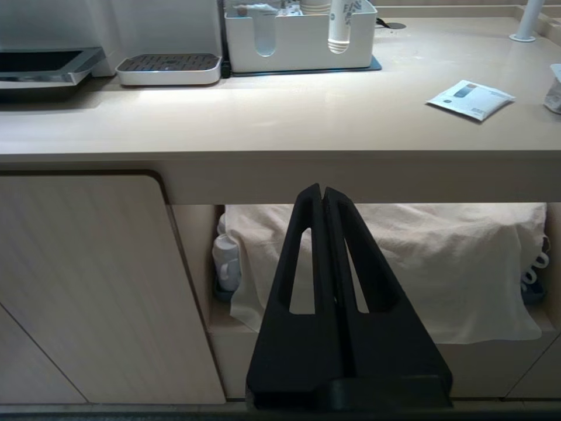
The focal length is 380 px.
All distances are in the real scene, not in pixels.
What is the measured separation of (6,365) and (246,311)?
0.65 metres

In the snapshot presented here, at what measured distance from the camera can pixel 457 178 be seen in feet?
1.82

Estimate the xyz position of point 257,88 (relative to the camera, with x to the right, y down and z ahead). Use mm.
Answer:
(-42, -223, 698)

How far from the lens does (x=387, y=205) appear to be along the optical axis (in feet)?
2.86

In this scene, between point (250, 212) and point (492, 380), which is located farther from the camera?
point (492, 380)

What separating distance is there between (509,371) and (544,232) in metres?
0.39

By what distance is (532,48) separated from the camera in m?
0.83

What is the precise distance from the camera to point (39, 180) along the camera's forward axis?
564 mm

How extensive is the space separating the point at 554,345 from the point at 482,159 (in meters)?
0.65

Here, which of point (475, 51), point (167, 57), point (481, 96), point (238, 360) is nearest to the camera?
point (481, 96)

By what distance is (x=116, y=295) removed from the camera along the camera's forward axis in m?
0.76

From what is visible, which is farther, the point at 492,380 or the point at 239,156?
the point at 492,380

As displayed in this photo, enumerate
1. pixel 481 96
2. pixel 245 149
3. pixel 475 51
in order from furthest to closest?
1. pixel 475 51
2. pixel 481 96
3. pixel 245 149

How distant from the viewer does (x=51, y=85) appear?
0.63 metres

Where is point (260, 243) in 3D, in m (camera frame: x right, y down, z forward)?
(-0.043, 0.074, 0.846)

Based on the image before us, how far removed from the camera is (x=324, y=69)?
0.75 meters

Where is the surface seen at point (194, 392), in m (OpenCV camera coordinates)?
(-0.237, 0.504, 1.050)

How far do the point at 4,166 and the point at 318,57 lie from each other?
554 mm

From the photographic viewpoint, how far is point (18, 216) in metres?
0.62

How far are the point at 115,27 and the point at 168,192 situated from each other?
36.5 cm

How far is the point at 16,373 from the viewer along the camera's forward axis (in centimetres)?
100.7

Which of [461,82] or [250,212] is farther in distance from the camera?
[250,212]

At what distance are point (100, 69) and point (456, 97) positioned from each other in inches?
25.75
